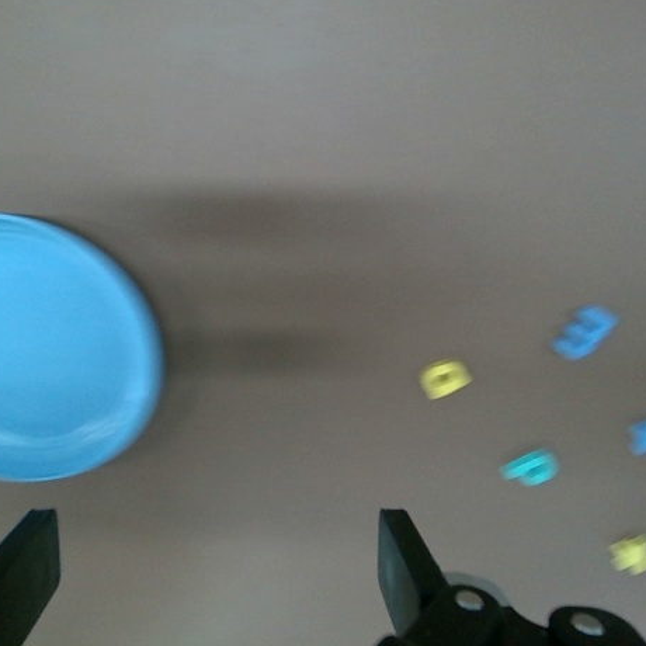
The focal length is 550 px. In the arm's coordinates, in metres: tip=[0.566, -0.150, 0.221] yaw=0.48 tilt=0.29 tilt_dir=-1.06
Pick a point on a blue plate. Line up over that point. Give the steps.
Blue plate: pixel (4, 344)
Where the gripper would land: (234, 282)
Offset right in the image ≈ -0.163 m
Offset up in the image ≈ -0.039 m
Image right, in the arm's axes = (cos(yaw), sin(yaw)) = (cos(0.48), sin(0.48)) = (0.887, 0.462)
Image up, in the arm's axes = (-sin(yaw), cos(yaw)) = (-0.462, 0.887)
Move = offset right × image right + offset up × image up = -0.163 × (0.887, 0.462) + (-0.039) × (-0.462, 0.887) = (-0.127, -0.110) m
Target = tip + move = (0.566, -0.150) + (-0.127, -0.110) = (0.439, -0.260) m
Distance to move = √((-0.127)² + (-0.110)²) = 0.168 m
Lined up to begin with (within 0.02 m)? 0.168 ≥ 0.02, so no
